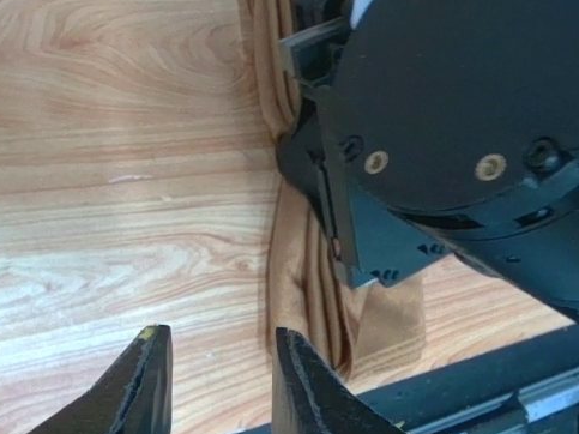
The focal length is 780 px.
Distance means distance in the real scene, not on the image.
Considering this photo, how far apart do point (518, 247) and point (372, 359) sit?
0.257 meters

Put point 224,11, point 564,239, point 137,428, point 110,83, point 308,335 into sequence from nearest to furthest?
point 137,428 < point 564,239 < point 110,83 < point 224,11 < point 308,335

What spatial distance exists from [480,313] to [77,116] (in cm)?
24.9

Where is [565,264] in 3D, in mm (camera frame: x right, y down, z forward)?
(50, 9, 147)

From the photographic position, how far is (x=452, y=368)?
1.406ft

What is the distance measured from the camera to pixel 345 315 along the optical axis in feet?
1.220

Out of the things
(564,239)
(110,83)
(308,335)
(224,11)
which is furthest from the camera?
(308,335)

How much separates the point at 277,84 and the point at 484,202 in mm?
227

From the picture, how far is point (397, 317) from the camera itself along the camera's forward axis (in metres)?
0.398

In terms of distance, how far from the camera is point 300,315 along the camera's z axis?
0.362m

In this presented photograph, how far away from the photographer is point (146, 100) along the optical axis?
0.312 m

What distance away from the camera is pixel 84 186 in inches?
11.73

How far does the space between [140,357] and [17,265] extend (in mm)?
181

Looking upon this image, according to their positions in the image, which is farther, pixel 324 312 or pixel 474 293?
pixel 474 293

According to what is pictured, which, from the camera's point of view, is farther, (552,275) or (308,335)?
(308,335)

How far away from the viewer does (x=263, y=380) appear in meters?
0.352

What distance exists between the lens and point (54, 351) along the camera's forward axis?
29.3 cm

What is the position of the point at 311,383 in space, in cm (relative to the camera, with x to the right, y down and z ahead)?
(0.3, 2.4, 11.1)

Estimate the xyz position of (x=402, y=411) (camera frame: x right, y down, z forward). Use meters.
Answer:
(0.058, 0.102, 0.409)

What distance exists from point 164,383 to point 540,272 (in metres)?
0.076

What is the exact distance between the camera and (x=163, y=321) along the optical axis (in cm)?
32.1

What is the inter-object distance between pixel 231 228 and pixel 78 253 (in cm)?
7.1
